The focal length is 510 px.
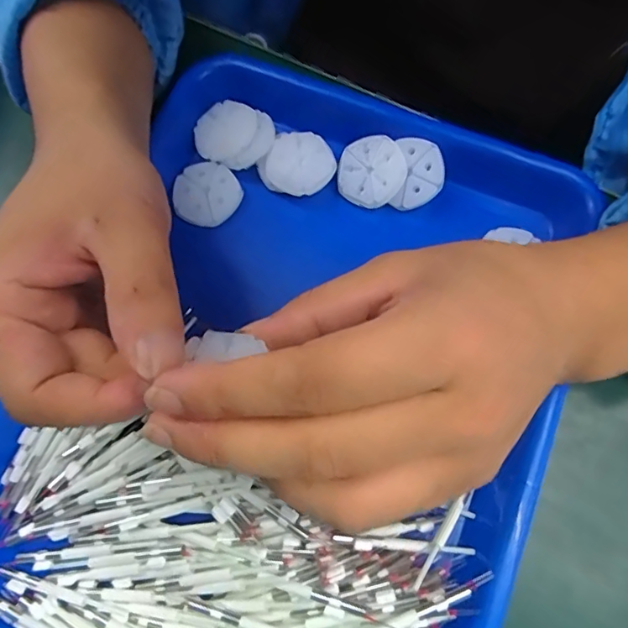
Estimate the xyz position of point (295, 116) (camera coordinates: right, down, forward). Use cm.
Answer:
(-1.1, -11.7, 30.1)

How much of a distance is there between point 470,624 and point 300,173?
23.1cm

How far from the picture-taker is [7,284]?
170 millimetres

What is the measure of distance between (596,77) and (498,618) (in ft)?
0.932

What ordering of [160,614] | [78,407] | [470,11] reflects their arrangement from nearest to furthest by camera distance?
[78,407]
[160,614]
[470,11]

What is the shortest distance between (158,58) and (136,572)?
0.270 metres

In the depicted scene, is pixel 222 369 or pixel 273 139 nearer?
pixel 222 369

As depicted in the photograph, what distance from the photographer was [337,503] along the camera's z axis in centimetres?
15.7

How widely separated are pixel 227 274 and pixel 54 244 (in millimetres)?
124

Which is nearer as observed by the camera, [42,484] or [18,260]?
[18,260]

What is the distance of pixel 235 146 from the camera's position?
28.8cm

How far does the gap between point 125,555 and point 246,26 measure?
344 millimetres

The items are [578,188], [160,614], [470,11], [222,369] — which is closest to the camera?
[222,369]

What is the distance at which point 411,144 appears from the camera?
0.283 meters

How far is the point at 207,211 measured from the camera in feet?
0.933

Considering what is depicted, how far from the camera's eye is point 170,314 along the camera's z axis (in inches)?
6.48

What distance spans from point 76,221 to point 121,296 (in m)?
0.041

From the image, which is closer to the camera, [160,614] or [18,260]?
[18,260]

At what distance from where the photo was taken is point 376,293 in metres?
0.186

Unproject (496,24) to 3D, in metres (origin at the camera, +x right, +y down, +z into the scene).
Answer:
(0.107, -0.170, 0.301)

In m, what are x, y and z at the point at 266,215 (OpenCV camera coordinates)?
(-0.028, -0.058, 0.298)

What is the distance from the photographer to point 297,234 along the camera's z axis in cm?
30.5

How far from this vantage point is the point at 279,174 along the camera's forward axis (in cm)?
28.4
